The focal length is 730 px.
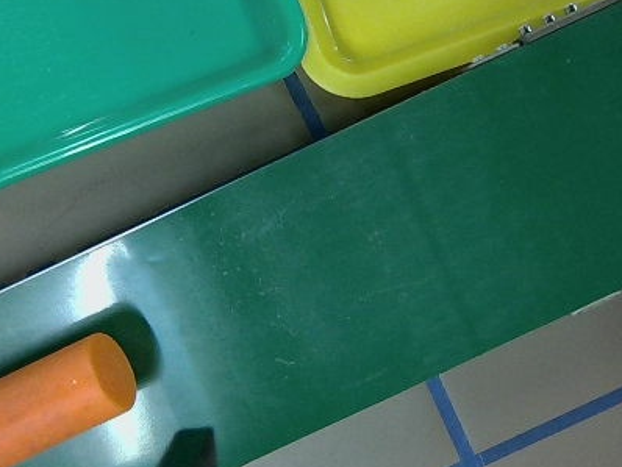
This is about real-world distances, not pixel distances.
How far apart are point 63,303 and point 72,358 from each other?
39 mm

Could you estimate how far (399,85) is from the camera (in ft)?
1.421

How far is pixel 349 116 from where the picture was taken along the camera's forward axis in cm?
46.5

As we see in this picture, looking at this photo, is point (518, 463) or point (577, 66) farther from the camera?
point (518, 463)

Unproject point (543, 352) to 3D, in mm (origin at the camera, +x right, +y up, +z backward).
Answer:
(155, -80, -481)

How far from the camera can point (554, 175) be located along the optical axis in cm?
39.5

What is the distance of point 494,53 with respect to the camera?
0.392 m

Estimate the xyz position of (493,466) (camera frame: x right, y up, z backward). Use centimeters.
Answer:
(12.3, -15.7, -49.5)

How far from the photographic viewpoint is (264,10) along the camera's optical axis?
44.5cm

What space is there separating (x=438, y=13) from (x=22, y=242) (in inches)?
12.04

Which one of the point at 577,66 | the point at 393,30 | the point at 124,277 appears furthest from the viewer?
the point at 393,30

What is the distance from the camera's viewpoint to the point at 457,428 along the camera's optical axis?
0.492 meters

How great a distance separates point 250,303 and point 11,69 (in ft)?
0.707

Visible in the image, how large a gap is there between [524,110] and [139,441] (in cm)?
28.6

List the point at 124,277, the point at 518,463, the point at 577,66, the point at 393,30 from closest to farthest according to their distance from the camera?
the point at 577,66, the point at 124,277, the point at 393,30, the point at 518,463

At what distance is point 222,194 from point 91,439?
0.523ft

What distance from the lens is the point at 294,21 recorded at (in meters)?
0.428

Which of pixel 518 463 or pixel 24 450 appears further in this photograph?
pixel 518 463

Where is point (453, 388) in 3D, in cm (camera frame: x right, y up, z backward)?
(9.6, -10.3, -48.8)

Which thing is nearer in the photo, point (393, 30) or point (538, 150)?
point (538, 150)

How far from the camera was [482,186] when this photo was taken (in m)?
0.398

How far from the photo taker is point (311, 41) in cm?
43.1

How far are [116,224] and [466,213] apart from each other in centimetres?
22.8
